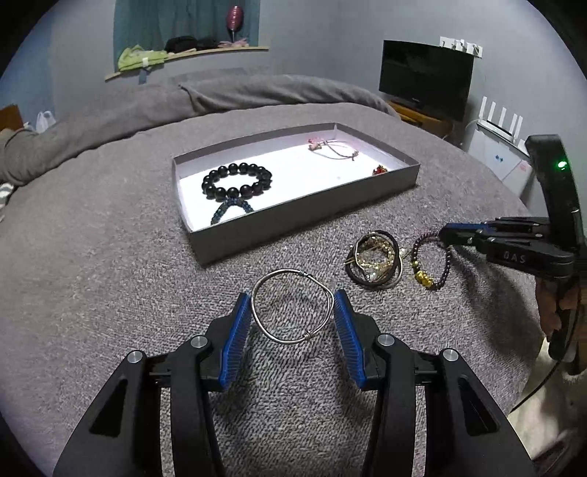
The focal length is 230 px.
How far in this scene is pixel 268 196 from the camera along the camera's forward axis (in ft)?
0.838

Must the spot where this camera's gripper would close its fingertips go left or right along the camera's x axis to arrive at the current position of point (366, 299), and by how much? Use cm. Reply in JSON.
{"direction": "right", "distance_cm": 5.4}

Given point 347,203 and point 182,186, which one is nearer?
point 347,203

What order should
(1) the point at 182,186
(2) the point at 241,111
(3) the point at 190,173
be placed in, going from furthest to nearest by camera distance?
(2) the point at 241,111, (3) the point at 190,173, (1) the point at 182,186

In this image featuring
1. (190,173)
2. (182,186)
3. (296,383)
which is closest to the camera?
(296,383)

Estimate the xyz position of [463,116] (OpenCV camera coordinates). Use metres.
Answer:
(1.014, -0.750, 0.898)

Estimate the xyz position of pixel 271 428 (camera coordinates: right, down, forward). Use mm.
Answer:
(-12, 104, 95)

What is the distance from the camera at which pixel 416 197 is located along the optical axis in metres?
0.260

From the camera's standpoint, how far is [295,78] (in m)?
0.662

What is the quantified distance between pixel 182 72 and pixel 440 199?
7.598 feet

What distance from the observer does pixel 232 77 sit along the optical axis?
2.061ft

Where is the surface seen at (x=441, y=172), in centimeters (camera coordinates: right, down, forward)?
(26.0, -12.3, 32.1)

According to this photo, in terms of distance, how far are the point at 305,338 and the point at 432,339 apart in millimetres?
101

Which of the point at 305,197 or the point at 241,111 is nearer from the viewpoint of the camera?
the point at 305,197

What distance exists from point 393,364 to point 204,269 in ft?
0.510

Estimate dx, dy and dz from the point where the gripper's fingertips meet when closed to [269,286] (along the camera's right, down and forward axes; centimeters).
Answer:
(-1.8, -0.2, 3.3)

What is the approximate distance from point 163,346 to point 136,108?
0.784 metres

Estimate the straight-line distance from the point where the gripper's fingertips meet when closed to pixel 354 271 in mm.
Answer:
65

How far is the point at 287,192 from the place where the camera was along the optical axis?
0.260 meters

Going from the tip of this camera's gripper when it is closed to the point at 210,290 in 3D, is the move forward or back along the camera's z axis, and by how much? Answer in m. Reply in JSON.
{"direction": "forward", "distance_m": 0.029}

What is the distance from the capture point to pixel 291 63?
1836 millimetres

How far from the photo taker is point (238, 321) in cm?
9.2

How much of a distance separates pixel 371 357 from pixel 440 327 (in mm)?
121

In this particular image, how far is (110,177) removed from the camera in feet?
1.057

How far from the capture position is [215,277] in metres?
0.168

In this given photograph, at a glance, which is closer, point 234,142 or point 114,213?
point 114,213

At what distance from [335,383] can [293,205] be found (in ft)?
0.455
